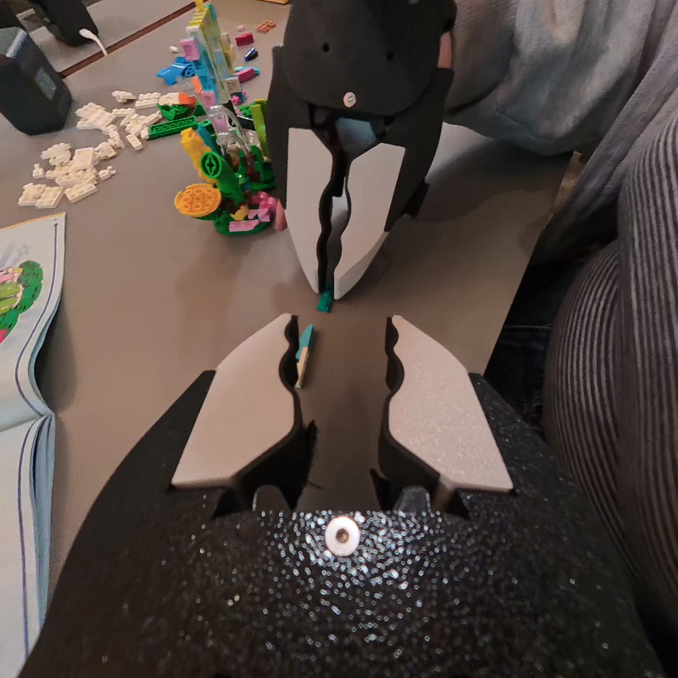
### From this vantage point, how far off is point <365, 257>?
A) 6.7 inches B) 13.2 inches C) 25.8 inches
A

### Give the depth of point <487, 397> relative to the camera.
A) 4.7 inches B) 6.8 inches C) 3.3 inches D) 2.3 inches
C

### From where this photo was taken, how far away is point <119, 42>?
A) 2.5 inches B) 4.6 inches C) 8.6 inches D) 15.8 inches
D

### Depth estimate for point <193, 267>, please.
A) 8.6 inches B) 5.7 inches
A

